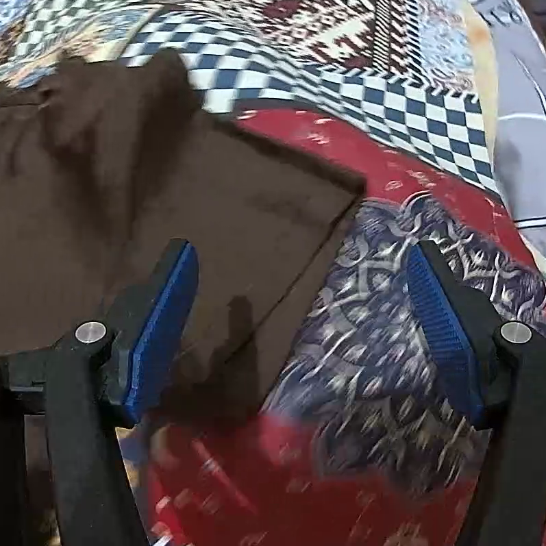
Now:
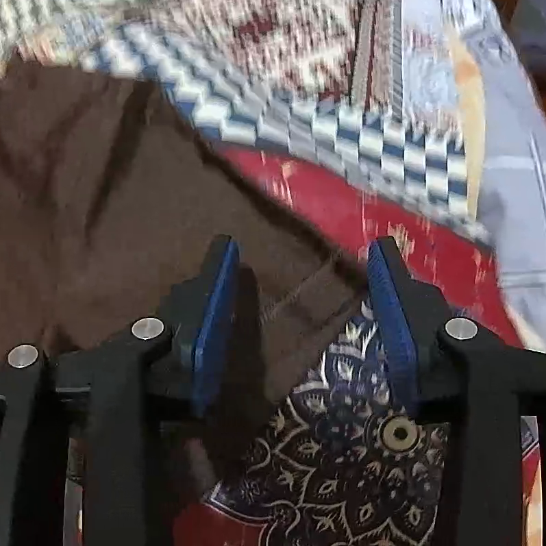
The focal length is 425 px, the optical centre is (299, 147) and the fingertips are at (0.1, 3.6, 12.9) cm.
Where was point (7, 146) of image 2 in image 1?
[65, 134]
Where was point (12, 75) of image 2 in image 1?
[61, 70]
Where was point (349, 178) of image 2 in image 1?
[375, 137]
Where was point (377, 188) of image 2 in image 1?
[401, 145]
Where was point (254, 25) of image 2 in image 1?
[280, 7]
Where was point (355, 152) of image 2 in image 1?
[381, 113]
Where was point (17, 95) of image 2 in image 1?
[71, 87]
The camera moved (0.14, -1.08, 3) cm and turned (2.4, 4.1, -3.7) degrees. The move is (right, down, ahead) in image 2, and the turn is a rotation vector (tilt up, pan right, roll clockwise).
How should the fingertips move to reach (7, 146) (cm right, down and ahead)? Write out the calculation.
Match in image 1: (65, 134)
Lens distortion: too large to triangulate
Estimated depth ≈ 17.2 cm
Right of the camera ≈ -14.3 cm
Down from the camera ≈ 0.0 cm
Offset = (right, down, depth) - fingertips = (-14.3, 0.0, 17.2) - (0.1, 3.6, 12.9) = (-14.4, -3.6, 4.3) cm
If I closed now, would that point be between the fingertips? no
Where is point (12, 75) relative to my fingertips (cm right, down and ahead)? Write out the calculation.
Match in image 1: (61, 70)
Lens distortion: too large to triangulate
Estimated depth ≈ 20.1 cm
Right of the camera ≈ -16.5 cm
Down from the camera ≈ -4.1 cm
Offset = (right, down, depth) - fingertips = (-16.5, -4.1, 20.1) - (0.1, 3.6, 12.9) = (-16.6, -7.7, 7.2) cm
If I closed now, would that point be between the fingertips? no
